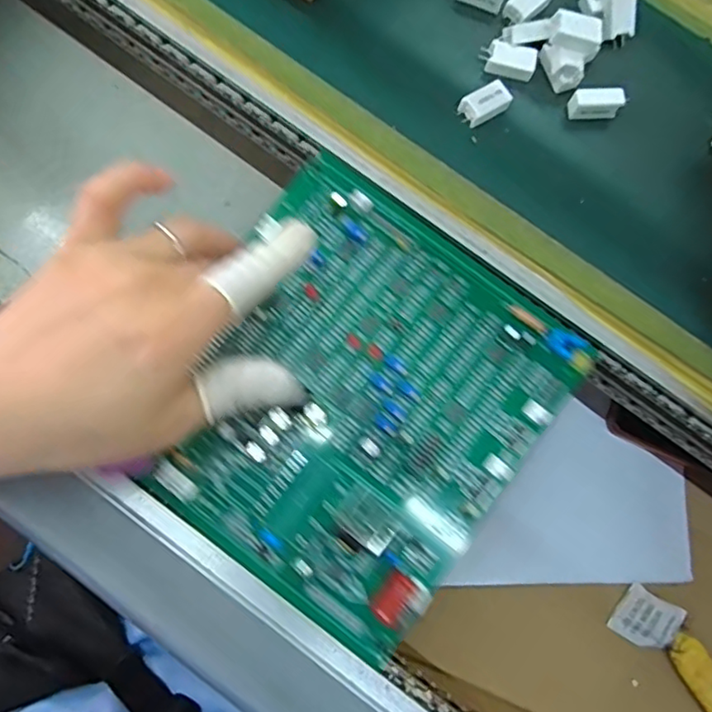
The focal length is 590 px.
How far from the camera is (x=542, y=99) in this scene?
1.051ft

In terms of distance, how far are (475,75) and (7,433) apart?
284 mm

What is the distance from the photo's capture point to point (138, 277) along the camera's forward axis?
8.37 inches

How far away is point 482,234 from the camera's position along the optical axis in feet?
0.99

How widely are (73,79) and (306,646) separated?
422 mm

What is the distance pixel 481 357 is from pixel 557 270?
58mm

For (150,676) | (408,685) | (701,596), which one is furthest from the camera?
(701,596)

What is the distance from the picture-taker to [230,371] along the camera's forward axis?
22.8 cm

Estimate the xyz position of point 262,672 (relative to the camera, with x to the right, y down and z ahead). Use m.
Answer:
(-0.048, 0.162, 0.304)

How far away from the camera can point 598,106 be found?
1.010 ft

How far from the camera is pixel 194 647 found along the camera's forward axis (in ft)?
1.02

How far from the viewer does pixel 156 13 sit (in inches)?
12.64

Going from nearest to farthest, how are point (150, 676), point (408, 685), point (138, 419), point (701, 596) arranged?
point (138, 419), point (408, 685), point (150, 676), point (701, 596)

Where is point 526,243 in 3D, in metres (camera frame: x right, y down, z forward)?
(0.086, -0.057, 0.298)

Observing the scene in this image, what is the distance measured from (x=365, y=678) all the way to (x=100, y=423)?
16.6 cm

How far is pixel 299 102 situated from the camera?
0.31 metres

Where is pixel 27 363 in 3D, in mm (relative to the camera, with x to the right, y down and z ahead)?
(-112, 2, 202)

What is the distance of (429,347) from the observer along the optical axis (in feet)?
0.98

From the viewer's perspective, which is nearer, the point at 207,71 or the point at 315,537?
the point at 315,537

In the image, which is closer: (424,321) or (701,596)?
(424,321)

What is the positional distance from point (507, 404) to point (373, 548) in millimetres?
96

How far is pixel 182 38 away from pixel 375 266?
0.16 m

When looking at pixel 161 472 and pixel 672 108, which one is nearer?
pixel 161 472
